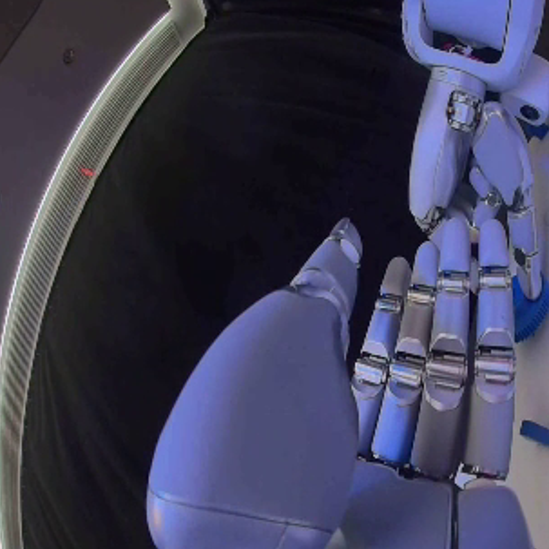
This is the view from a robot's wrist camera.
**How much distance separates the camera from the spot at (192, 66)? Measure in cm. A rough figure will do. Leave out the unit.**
121

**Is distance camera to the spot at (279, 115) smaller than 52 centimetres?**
nope

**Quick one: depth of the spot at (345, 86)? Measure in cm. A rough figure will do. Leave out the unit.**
79

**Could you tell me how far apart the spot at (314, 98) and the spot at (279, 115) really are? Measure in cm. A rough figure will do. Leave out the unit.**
13

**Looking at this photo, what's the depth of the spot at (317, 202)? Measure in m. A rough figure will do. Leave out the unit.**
0.68

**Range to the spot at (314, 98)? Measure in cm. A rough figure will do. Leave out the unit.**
81

